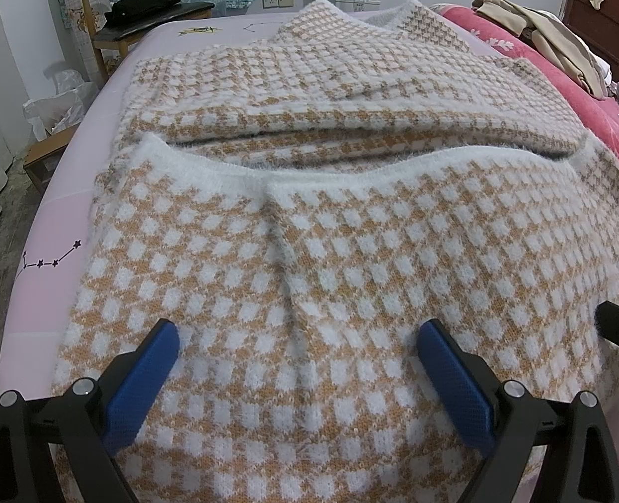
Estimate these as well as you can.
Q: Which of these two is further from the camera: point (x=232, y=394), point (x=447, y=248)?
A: Point (x=447, y=248).
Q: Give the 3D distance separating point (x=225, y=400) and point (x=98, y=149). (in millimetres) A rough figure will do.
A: 199 millimeters.
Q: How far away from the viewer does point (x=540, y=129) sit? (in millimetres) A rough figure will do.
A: 157 millimeters.
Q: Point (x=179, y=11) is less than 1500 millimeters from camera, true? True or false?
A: True.
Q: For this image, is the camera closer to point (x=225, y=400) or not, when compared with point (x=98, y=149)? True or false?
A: True.
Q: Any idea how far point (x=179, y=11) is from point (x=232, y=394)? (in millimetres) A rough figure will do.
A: 1106 millimeters.
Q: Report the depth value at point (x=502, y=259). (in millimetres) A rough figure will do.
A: 103 millimeters.
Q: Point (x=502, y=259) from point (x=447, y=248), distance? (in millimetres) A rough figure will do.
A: 24 millimeters.
